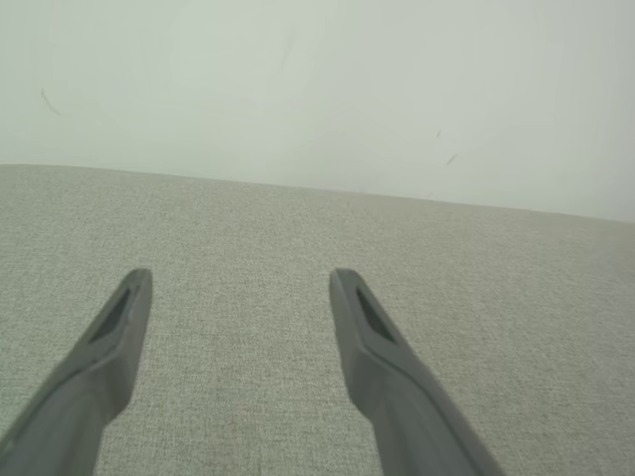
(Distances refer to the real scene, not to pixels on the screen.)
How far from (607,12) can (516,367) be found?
22.02 inches

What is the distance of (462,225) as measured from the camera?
45.1cm

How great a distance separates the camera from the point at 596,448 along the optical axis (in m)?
0.251

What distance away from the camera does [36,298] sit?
9.75 inches

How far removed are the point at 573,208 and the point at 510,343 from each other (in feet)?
1.841

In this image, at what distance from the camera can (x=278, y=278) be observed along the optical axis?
0.308 m

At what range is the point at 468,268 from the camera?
0.371 meters

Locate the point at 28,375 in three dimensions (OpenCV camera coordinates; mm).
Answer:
(-146, 71, 205)

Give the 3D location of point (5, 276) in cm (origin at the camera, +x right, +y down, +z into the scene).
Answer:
(-20.2, 2.5, 25.8)

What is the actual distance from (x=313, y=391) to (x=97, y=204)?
24.6 centimetres

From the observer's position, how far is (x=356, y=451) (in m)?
0.215

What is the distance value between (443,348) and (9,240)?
0.995ft

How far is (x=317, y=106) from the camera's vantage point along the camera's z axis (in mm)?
610

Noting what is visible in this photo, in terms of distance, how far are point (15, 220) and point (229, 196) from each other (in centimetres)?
18.5

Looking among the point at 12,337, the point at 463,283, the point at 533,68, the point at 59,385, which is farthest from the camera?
the point at 533,68

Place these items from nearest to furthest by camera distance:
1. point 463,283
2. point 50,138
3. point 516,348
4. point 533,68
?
point 516,348 < point 463,283 < point 50,138 < point 533,68

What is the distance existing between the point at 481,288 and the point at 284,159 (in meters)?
0.366

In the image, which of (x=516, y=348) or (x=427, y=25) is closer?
(x=516, y=348)

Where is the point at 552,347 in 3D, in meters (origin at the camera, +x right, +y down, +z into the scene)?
(0.146, 0.069, 0.308)

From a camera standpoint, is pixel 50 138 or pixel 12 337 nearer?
pixel 12 337

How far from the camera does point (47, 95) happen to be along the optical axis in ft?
1.739

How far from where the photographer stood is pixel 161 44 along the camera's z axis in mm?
530

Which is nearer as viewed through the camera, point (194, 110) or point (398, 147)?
point (194, 110)
